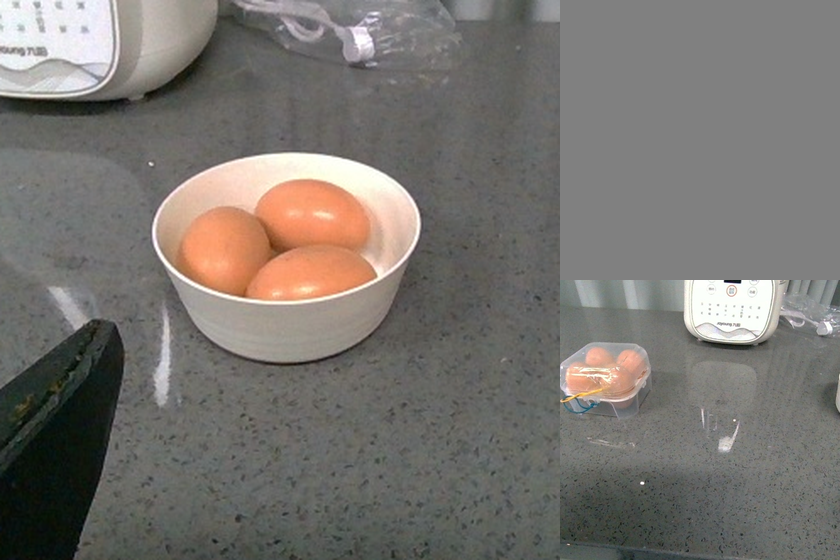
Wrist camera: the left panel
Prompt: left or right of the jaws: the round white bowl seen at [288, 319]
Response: left

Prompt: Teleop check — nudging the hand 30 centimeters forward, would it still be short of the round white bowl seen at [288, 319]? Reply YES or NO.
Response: NO

